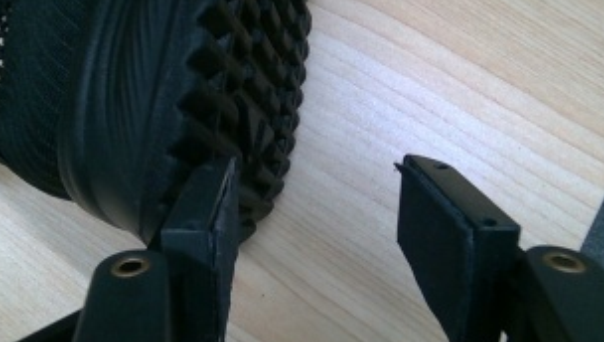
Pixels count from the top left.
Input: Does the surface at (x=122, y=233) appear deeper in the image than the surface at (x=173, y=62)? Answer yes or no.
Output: Yes.
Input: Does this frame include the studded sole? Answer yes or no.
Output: Yes.
